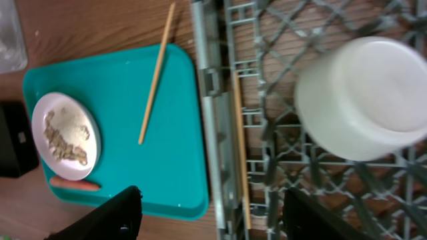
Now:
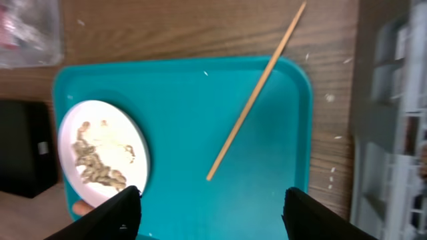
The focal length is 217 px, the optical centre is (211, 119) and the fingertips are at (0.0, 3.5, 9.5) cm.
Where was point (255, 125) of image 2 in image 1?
[165, 97]
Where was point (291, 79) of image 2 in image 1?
[182, 59]
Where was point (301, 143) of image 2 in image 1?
[195, 106]
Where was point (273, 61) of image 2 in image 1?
[162, 46]
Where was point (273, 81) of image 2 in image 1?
[171, 62]
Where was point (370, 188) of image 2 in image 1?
[221, 130]
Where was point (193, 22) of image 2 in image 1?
[114, 25]
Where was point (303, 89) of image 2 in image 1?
[190, 66]
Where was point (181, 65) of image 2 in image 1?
[110, 57]
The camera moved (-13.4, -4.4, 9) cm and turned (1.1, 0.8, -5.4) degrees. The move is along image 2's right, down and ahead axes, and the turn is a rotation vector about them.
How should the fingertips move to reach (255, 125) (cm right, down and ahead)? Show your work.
In image 1: (165, 97)
Lens distortion: small
With the camera's turn undone = (165, 97) rotated by (-1.1, -0.8, 5.4) degrees = (164, 97)
Disparity in x = 164 - 255 = -91 px
Pixels from centre = 164 - 211 = -47 px
Depth = (focal length * move right - pixels from centre * move ahead) / disparity = (217 * (-13.4) - (-47) * 9) / (-91) = (-2907.8 - (-423)) / (-91) = -2484.8 / (-91) = 27.3 cm
Right of the camera = (x - centre x) * depth / focal length = (255 - 211) * 27.3 / 217 = 5.5 cm
Down from the camera = (y - centre y) * depth / focal length = (125 - 119) * 27.3 / 217 = 0.8 cm
From the fingertips = (right, down, depth) - fingertips = (5.5, 0.8, 27.3) - (0.0, 3.5, 9.5) = (5.5, -2.7, 17.8) cm
Is that point where the fingertips would close? no
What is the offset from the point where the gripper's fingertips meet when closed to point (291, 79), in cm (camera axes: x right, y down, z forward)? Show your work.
In image 1: (182, 59)
Lens distortion: small
With the camera's turn undone = (182, 59) rotated by (-1.1, -0.8, 5.4) degrees = (185, 61)
Disparity in x = 185 - 291 = -106 px
Pixels from centre = 185 - 211 = -26 px
Depth = (focal length * move right - pixels from centre * move ahead) / disparity = (217 * (-13.4) - (-26) * 9) / (-106) = (-2907.8 - (-234)) / (-106) = -2673.8 / (-106) = 25.2 cm
Right of the camera = (x - centre x) * depth / focal length = (291 - 211) * 25.2 / 217 = 9.3 cm
Down from the camera = (y - centre y) * depth / focal length = (79 - 119) * 25.2 / 217 = -4.6 cm
From the fingertips = (right, down, depth) - fingertips = (9.3, -4.6, 25.2) - (0.0, 3.5, 9.5) = (9.3, -8.1, 15.7) cm
Is that point where the fingertips would close? no
